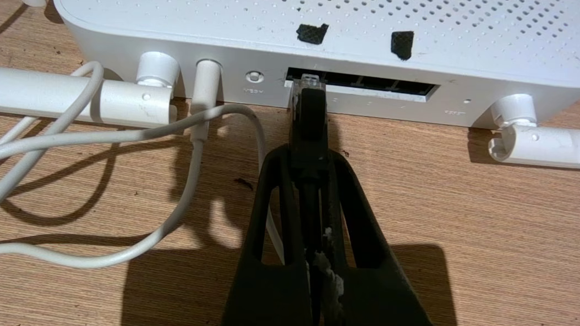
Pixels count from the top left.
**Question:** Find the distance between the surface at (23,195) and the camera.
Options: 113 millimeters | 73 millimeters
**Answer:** 113 millimeters

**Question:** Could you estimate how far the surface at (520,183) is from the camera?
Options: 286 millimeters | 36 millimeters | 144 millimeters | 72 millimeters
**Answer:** 144 millimeters

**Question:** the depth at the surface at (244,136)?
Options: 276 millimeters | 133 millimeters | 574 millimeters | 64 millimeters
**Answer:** 133 millimeters

